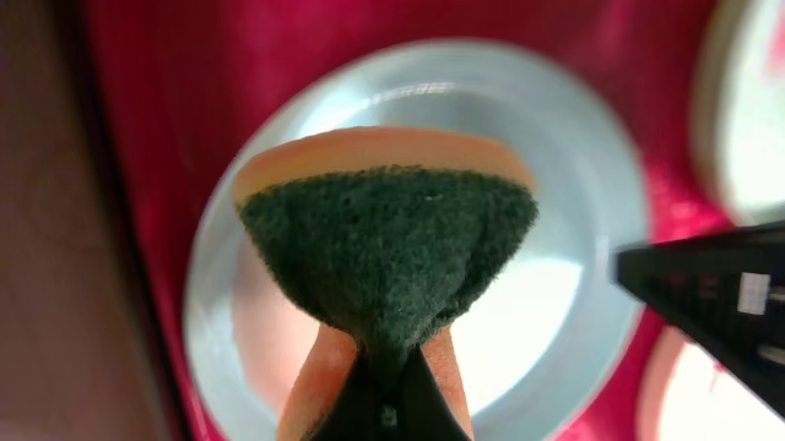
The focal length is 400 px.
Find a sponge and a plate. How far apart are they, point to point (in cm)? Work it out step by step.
Sponge: pixel (388, 212), depth ≈ 7.3 cm
Plate: pixel (541, 336), depth ≈ 19.6 cm
Difference in the image plane ≈ 9.4 cm
Depth difference = 19.6 − 7.3 = 12.3 cm
Distance = √(difference in the image plane² + depth difference²) = √(9.4² + 12.3²) = 15.5 cm
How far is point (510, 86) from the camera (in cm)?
15.6
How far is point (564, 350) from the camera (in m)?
0.198
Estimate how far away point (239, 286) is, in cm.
14.3
